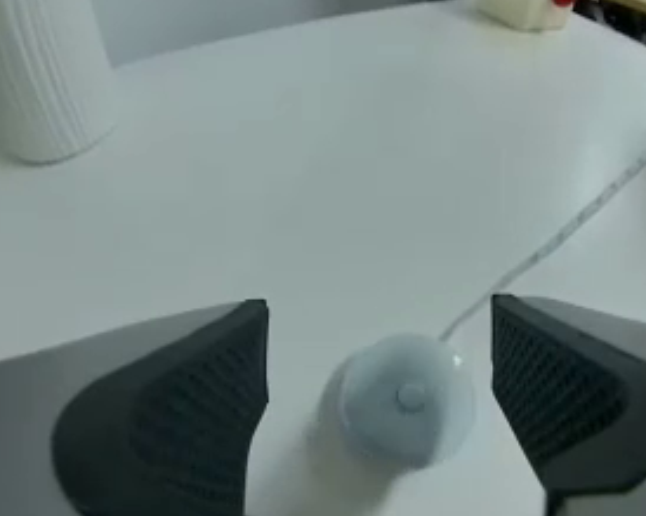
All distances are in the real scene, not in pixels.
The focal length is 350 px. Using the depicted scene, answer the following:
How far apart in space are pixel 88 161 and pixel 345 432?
22.4cm

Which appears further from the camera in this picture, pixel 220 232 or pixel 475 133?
pixel 475 133

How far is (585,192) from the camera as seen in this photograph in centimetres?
20.0

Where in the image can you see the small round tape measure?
[404, 404]

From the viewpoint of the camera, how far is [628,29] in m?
1.211

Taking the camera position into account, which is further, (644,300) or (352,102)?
(352,102)

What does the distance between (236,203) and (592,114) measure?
307 mm

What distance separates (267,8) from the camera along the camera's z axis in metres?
0.598

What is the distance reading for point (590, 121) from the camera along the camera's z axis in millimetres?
241

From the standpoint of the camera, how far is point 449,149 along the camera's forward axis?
0.739 ft

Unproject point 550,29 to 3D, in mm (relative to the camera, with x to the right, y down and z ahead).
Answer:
(313, -292, 351)

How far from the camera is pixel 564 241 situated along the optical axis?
181 millimetres

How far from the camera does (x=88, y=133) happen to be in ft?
0.734

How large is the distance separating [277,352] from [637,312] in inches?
7.11

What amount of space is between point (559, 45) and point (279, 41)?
1.142 feet

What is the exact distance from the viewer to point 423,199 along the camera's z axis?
203mm

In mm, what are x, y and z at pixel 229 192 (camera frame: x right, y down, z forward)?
(-55, -37, 208)

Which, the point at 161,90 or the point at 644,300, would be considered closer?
the point at 644,300
